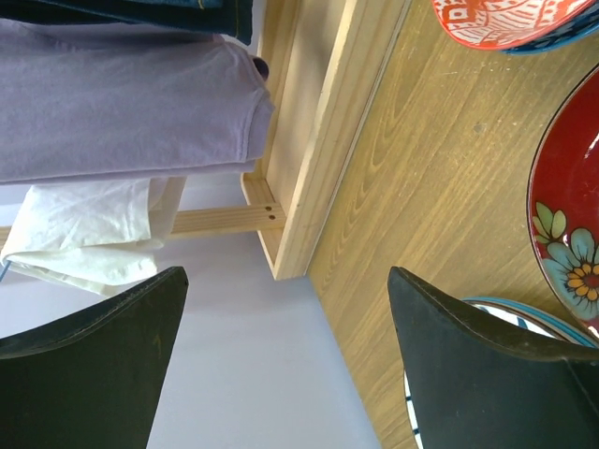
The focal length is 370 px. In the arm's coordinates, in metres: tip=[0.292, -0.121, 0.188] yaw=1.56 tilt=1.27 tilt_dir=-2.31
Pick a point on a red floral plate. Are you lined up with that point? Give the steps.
Red floral plate: pixel (571, 234)
Going straight down, the gripper lands at: (525, 243)
Gap right in the image ~ 0.018 m
Gap up in the image ~ 0.007 m
Image right, in the arm's axes = (cos(yaw), sin(yaw)) = (cos(1.56), sin(1.56)) = (0.011, 1.000)
Image up, in the arm's axes = (-sin(yaw), cos(yaw)) = (-1.000, 0.011)
Move = gap right * image right + gap up * image up = 0.018 * (0.011, 1.000) + 0.007 * (-1.000, 0.011) = (-0.007, 0.018) m
Goal = tip + move = (0.292, -0.121) + (-0.007, 0.018) = (0.285, -0.103) m
Length of the move = sqrt((-0.007)**2 + 0.018**2) = 0.019 m
Lined up (within 0.02 m)? 0.019 < 0.02, so yes
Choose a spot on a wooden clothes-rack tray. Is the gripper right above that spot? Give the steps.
Wooden clothes-rack tray: pixel (318, 140)
Going straight down, the gripper lands at: (525, 243)
Gap right in the image ~ -0.230 m
Gap up in the image ~ 0.065 m
Image right, in the arm's axes = (cos(yaw), sin(yaw)) = (cos(1.56), sin(1.56)) = (0.011, 1.000)
Image up, in the arm's axes = (-sin(yaw), cos(yaw)) = (-1.000, 0.011)
Move = gap right * image right + gap up * image up = -0.230 * (0.011, 1.000) + 0.065 * (-1.000, 0.011) = (-0.068, -0.229) m
Goal = tip + move = (0.292, -0.121) + (-0.068, -0.229) = (0.224, -0.350) m
Length of the move = sqrt((-0.068)**2 + (-0.229)**2) = 0.239 m
Lined up (within 0.02 m)? 0.239 >= 0.02, so no
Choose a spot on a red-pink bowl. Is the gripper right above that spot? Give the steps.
Red-pink bowl: pixel (505, 19)
Going straight down, the gripper lands at: (525, 243)
Gap right in the image ~ -0.008 m
Gap up in the image ~ 0.114 m
Image right, in the arm's axes = (cos(yaw), sin(yaw)) = (cos(1.56), sin(1.56)) = (0.011, 1.000)
Image up, in the arm's axes = (-sin(yaw), cos(yaw)) = (-1.000, 0.011)
Move = gap right * image right + gap up * image up = -0.008 * (0.011, 1.000) + 0.114 * (-1.000, 0.011) = (-0.114, -0.007) m
Goal = tip + move = (0.292, -0.121) + (-0.114, -0.007) = (0.178, -0.128) m
Length of the move = sqrt((-0.114)**2 + (-0.007)**2) = 0.114 m
Lined up (within 0.02 m)? 0.114 >= 0.02, so no
